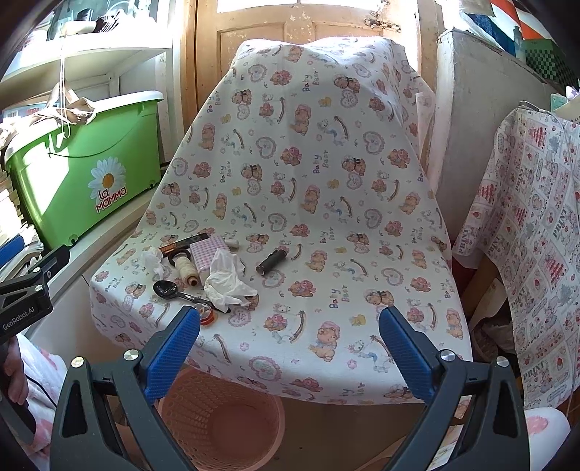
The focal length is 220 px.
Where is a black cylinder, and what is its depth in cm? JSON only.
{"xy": [272, 260], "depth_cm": 30.1}
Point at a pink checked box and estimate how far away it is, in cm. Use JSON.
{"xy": [207, 251], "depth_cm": 28.7}
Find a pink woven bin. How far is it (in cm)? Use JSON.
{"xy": [224, 420], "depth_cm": 42.1}
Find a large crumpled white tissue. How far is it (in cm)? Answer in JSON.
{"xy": [226, 279], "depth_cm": 25.4}
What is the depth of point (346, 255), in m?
0.325
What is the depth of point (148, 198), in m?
0.483
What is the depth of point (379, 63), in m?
0.270
